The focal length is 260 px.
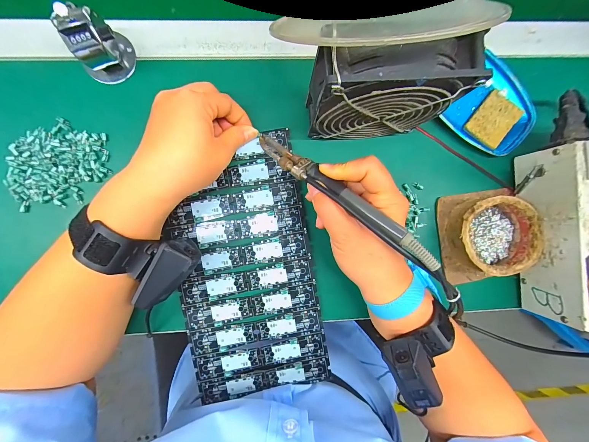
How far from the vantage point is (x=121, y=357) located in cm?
83.3

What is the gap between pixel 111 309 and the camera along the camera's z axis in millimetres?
237

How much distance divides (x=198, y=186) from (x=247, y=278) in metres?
0.11

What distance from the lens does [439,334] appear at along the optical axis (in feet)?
0.77

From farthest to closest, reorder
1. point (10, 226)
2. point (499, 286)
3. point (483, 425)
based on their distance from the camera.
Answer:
point (499, 286)
point (10, 226)
point (483, 425)

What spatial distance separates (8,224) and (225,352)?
0.886 ft

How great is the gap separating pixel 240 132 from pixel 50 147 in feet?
0.64

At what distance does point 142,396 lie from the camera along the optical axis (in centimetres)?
85.3

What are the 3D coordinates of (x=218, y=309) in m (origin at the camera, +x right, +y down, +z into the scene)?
(-0.085, 0.098, 0.282)

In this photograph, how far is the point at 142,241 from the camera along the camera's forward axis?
21.6cm

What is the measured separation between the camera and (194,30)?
27.8 cm

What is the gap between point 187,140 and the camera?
21.0cm

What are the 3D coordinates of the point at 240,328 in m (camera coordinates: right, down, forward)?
(-0.061, 0.120, 0.284)

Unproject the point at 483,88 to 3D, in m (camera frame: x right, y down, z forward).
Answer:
(0.221, -0.156, 0.301)

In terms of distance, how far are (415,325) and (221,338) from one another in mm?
202

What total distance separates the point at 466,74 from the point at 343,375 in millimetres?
453

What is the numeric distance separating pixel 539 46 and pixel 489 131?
12.4 cm

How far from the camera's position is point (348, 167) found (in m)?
0.22

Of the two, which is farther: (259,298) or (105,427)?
(105,427)

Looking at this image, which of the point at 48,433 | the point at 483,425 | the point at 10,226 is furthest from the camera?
the point at 10,226

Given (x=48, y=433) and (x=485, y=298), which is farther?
(x=485, y=298)

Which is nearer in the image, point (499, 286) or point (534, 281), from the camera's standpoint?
point (534, 281)

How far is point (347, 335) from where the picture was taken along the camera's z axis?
452 mm
